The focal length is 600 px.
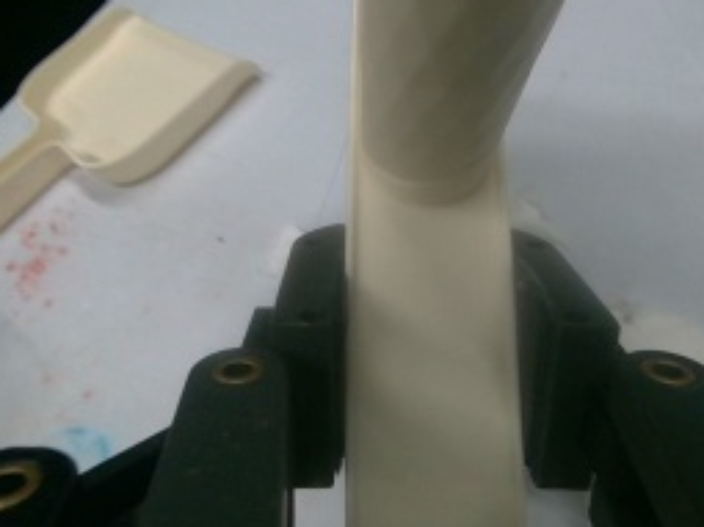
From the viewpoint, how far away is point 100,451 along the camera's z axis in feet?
0.751

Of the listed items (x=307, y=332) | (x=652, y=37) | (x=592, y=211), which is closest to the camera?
(x=307, y=332)

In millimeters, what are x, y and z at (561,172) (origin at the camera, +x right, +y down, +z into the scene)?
(76, -33, 215)

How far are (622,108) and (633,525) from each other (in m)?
0.190

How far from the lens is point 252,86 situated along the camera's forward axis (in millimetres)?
329

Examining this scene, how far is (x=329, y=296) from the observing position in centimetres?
8.5

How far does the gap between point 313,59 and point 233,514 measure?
0.299 meters

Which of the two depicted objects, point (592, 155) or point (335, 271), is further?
point (592, 155)

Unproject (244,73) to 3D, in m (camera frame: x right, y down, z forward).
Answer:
(-0.058, -0.102, 0.323)

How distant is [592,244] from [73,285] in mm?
236

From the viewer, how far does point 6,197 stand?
342 mm

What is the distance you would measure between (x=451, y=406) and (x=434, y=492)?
12 millimetres

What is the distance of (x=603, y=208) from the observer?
200 millimetres

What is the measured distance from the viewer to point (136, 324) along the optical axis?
0.853 feet

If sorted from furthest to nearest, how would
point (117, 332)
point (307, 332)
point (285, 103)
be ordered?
point (285, 103), point (117, 332), point (307, 332)

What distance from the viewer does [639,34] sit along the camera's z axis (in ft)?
0.778

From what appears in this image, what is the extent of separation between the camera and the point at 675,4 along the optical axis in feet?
0.783

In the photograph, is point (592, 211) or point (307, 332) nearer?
point (307, 332)

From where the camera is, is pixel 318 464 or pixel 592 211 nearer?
pixel 318 464

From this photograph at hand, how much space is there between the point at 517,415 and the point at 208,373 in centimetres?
4.3

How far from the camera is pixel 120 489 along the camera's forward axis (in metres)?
0.067

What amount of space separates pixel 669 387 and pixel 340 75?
0.860 feet

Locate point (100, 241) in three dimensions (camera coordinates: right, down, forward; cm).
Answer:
(-12.6, -1.1, 30.5)
